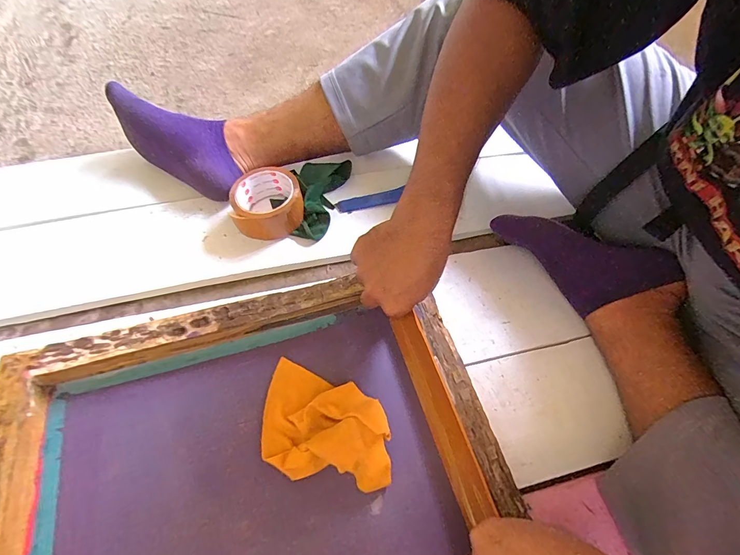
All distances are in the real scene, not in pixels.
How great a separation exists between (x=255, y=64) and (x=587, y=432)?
32.68 inches

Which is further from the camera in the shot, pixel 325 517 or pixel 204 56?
pixel 204 56

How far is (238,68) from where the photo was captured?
73.2 centimetres

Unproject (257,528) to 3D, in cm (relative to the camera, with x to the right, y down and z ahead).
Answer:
(-10.5, 23.5, 35.1)

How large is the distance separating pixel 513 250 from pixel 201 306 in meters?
0.435

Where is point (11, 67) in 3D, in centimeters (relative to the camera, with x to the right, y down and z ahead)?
(-67.7, -39.8, 68.9)

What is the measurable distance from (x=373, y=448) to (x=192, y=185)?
434 millimetres

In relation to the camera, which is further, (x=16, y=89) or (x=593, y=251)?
(x=16, y=89)

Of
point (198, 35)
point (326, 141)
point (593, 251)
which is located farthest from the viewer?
point (198, 35)

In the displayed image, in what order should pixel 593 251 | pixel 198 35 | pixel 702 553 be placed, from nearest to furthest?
pixel 702 553, pixel 593 251, pixel 198 35

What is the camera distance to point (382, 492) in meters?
0.367

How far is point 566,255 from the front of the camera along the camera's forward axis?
48.0 cm

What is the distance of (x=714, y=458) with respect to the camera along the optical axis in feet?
1.057

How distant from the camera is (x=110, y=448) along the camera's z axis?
14.72 inches

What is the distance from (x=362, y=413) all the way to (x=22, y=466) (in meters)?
0.305

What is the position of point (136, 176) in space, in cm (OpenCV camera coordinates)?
(-36.0, -15.7, 56.7)

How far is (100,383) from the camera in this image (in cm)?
39.5

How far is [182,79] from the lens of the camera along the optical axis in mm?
699

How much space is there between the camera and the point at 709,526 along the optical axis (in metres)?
0.300

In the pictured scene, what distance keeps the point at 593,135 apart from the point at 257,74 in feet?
2.031

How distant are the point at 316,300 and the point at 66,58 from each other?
73.9 cm

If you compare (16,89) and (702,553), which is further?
(16,89)

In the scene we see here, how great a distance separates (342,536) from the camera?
35.2 centimetres
